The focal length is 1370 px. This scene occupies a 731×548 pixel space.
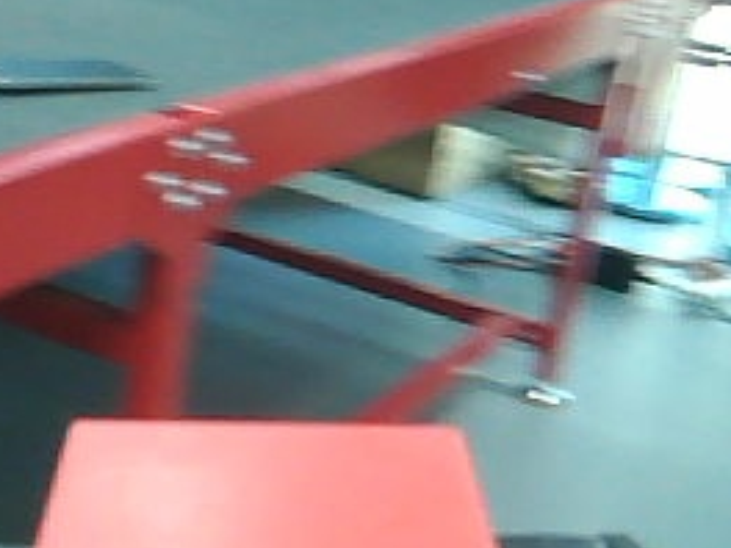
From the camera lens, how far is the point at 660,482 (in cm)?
248.7

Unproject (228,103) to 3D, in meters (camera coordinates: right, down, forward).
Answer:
(-0.128, -0.160, 1.276)

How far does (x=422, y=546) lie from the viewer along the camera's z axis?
102 mm

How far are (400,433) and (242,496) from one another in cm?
2.1

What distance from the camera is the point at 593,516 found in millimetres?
2332

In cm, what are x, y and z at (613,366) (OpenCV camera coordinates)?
(52.4, 19.7, 298.6)

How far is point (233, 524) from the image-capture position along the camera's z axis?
101mm

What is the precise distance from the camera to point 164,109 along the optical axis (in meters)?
1.22

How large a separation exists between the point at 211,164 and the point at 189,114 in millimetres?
70

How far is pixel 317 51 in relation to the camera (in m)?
1.55

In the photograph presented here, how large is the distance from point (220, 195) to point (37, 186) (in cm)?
26.6

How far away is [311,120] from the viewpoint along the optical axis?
143.8cm

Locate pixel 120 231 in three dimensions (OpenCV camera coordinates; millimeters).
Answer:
(-211, -37, 1169)

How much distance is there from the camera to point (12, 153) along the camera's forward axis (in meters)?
1.05

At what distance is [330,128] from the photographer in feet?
4.88
